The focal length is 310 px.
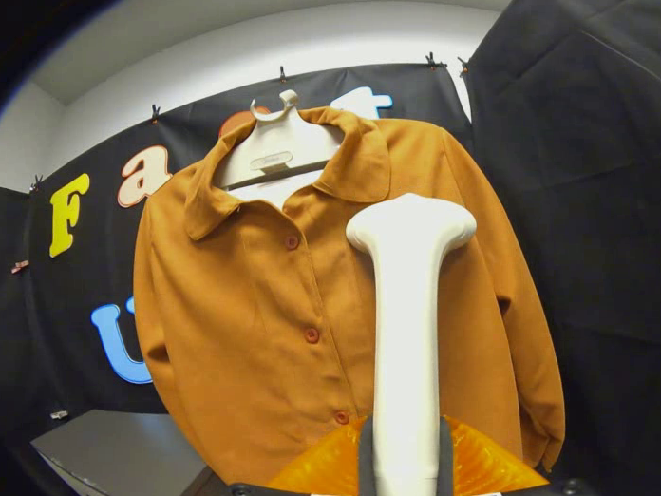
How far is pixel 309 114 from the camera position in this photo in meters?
0.378

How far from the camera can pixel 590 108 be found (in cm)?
42.6

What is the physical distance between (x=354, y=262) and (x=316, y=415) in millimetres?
182

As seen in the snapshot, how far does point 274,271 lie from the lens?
30.7 cm

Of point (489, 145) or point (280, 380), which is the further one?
point (489, 145)

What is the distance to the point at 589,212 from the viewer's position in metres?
0.500

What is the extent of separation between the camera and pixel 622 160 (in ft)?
1.229

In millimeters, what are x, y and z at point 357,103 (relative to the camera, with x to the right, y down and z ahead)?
(63, -606, 1020)

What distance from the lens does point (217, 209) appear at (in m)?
0.316

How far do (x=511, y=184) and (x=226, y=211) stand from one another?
0.853m

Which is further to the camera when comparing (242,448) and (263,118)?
(263,118)

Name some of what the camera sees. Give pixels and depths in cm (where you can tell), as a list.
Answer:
- steamer (406,347)
- shirt (249,347): 29.8 cm
- hanger (274,153)

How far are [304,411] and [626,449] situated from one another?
76.7 cm

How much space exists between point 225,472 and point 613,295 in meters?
0.772

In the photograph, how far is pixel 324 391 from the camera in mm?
276

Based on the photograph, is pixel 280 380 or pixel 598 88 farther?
pixel 598 88

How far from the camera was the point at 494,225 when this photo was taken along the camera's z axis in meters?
0.308

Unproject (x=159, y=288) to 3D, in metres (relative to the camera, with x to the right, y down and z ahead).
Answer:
(-0.213, 0.046, 0.335)
